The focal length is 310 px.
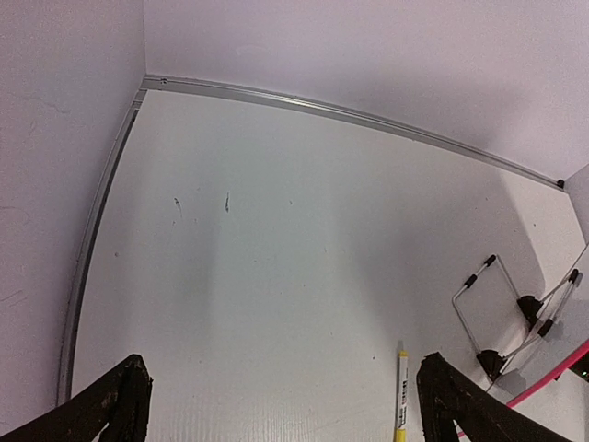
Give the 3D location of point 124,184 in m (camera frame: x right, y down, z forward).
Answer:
(-0.208, -0.039, 0.365)

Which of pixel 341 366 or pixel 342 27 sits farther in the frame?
pixel 342 27

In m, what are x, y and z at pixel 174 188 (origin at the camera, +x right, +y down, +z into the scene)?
(-0.142, -0.034, 0.380)

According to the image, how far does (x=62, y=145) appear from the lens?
25.1 centimetres

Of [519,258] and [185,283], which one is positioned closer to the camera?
[185,283]

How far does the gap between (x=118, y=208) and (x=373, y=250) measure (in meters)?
0.335

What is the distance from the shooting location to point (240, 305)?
0.336 meters

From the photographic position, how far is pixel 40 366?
0.216 metres

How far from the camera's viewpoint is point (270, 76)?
49.7 centimetres

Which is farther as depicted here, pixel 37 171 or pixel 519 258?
pixel 519 258

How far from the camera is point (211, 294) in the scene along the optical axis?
33.3 cm

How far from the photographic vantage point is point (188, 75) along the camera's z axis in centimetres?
48.8

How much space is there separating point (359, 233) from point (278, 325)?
0.551ft

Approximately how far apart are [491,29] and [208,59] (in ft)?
1.561

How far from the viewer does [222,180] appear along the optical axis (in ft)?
1.323

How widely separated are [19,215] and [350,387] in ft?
1.229

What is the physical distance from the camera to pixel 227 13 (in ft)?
1.290
